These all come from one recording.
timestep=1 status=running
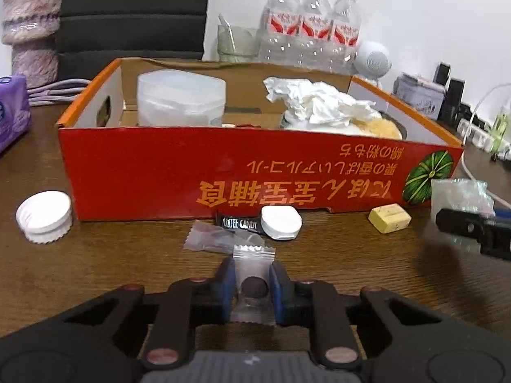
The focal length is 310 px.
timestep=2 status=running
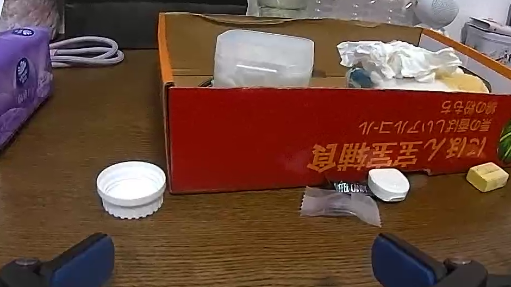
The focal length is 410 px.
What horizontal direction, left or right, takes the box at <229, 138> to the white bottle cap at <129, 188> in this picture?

left

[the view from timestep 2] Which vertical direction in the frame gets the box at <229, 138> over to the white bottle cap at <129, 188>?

down

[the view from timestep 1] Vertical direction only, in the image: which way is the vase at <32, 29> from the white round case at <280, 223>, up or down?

up

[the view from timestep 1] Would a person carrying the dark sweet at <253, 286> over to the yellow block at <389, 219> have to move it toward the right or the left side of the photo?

right

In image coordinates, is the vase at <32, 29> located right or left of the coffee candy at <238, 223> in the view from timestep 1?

left

